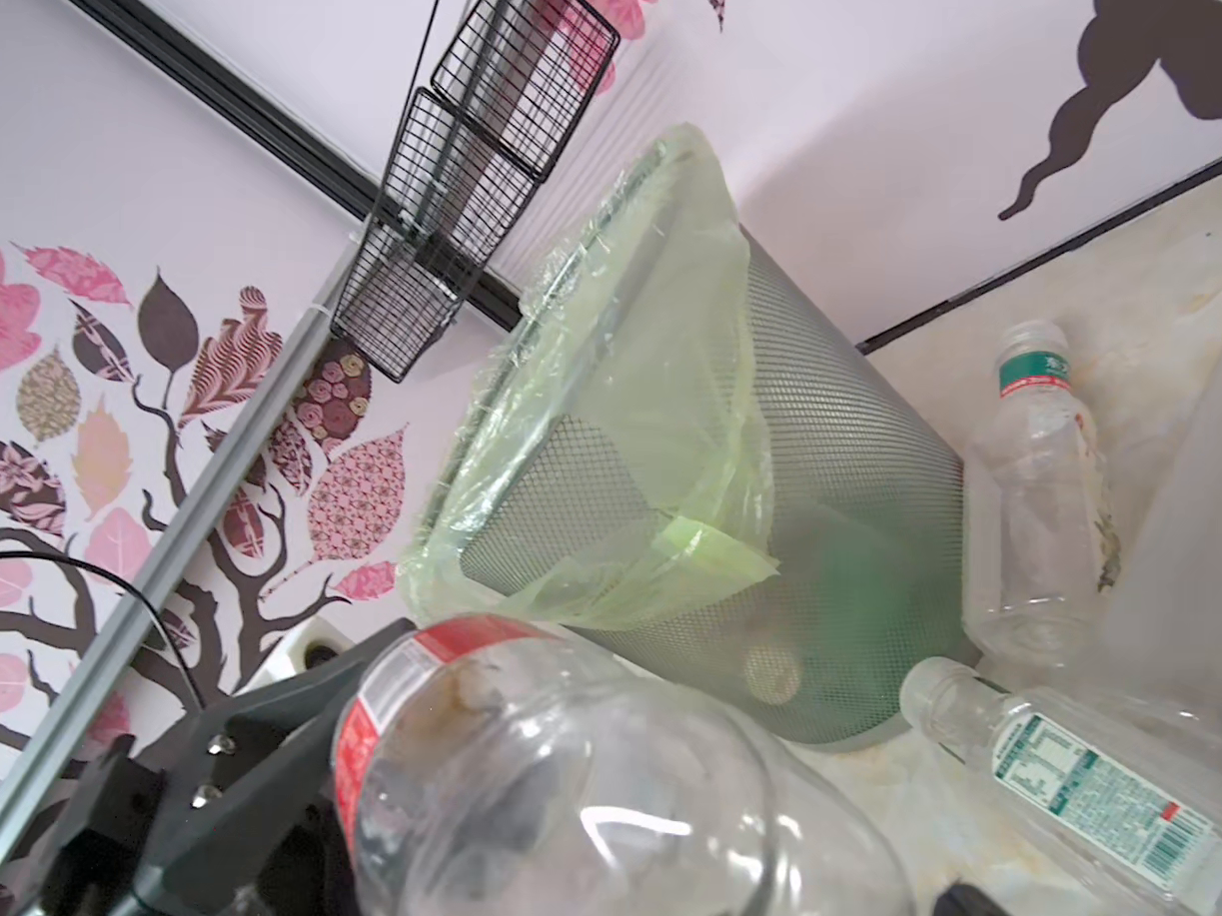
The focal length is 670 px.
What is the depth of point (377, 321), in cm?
73.6
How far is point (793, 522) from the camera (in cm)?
32.5
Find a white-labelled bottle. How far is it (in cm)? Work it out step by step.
Location: (1179, 845)
Endpoints: (1072, 874), (1163, 743)
Span in the image = √((1163 − 1072)² + (874 − 743)²) = 160 px
Actual span ≈ 5.5 cm
Distance = focal length × actual span / span in the image = 670 × 5.5 / 160 = 23.0 cm
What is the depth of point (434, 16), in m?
0.57
